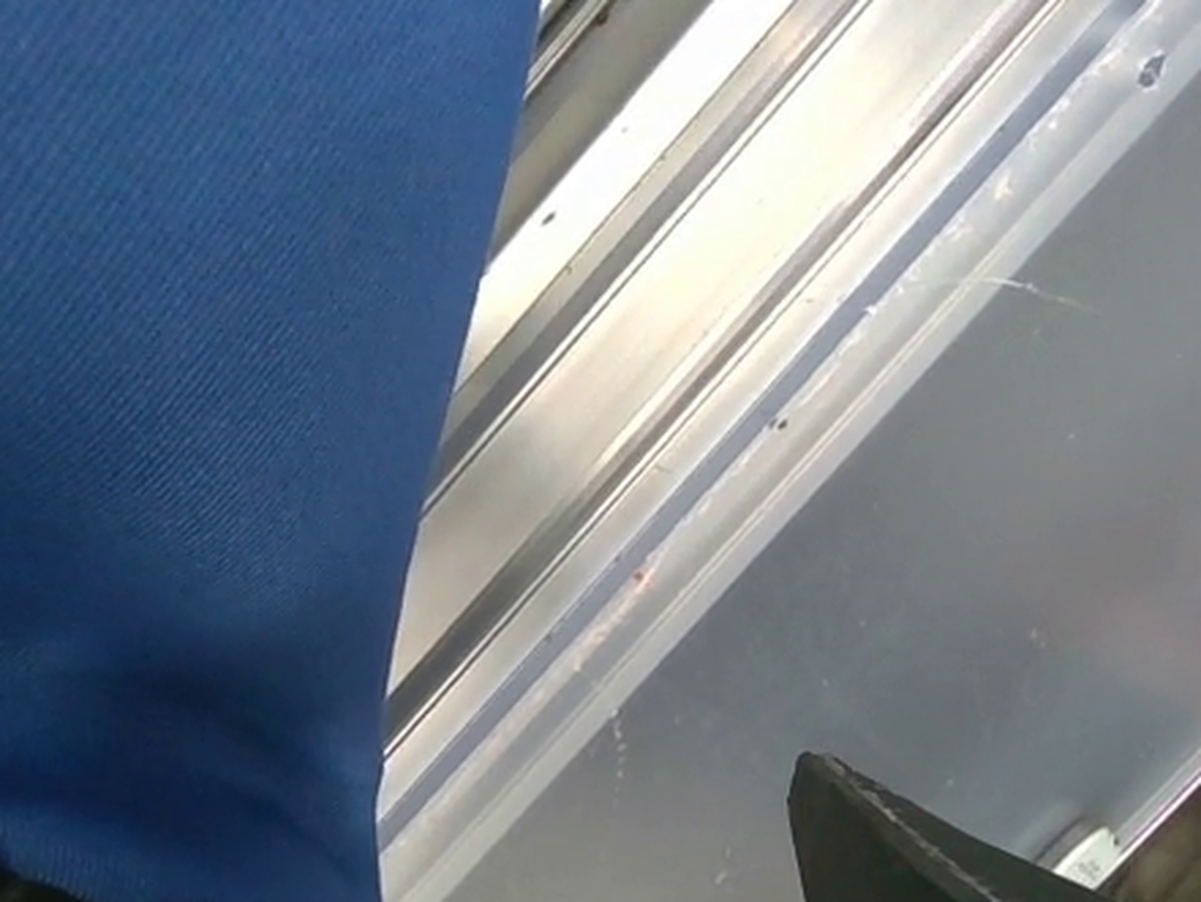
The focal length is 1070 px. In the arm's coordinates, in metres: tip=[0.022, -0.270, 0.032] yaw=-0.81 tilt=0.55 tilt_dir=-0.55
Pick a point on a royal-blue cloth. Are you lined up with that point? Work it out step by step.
Royal-blue cloth: pixel (72, 243)
Going straight down, the gripper lands at: (401, 655)
Gap right in the picture ≈ -0.035 m
Gap up in the picture ≈ 0.081 m
Picture right, in the arm's axes = (cos(yaw), sin(yaw)) = (cos(-0.81), sin(-0.81)) = (0.689, -0.724)
Picture up, in the arm's axes = (-sin(yaw), cos(yaw)) = (0.724, 0.689)
Move = gap right × picture right + gap up × picture up = -0.035 × (0.689, -0.724) + 0.081 × (0.724, 0.689) = (0.035, 0.081) m
New position = tip + move = (0.022, -0.270) + (0.035, 0.081) = (0.057, -0.189) m
Length of the move = √(0.035² + 0.081²) = 0.088 m
Lined up (within 0.02 m)? 0.088 ≥ 0.02, so no
